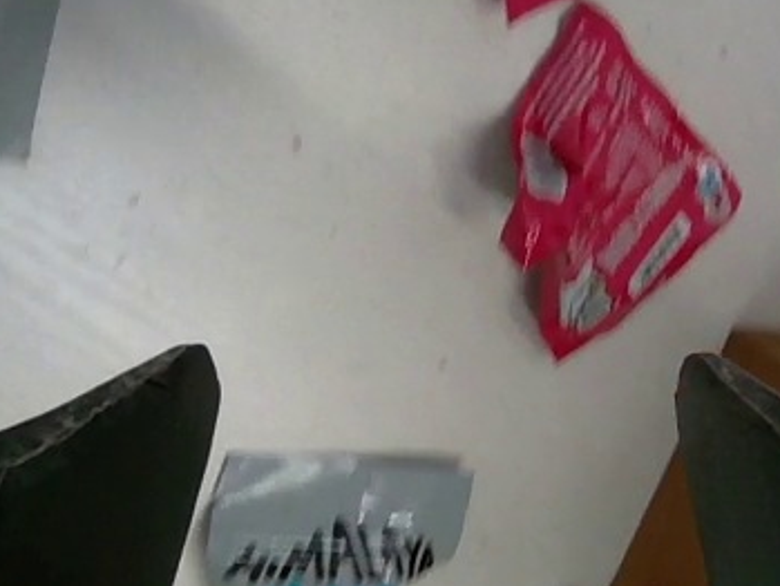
Aligning the TCP with the silvery packet @ (334, 562) requires a shift to the left.
Measured along the approach axis, the fingertips are short of the silvery packet @ (334, 562) by 2.2 centimeters.
The fingertips would draw even with the red packet @ (620, 182) after a forward move of 11.1 centimeters.
With respect to the gripper tips, the lateral displacement of the red packet @ (620, 182) is 5.0 centimeters to the right.
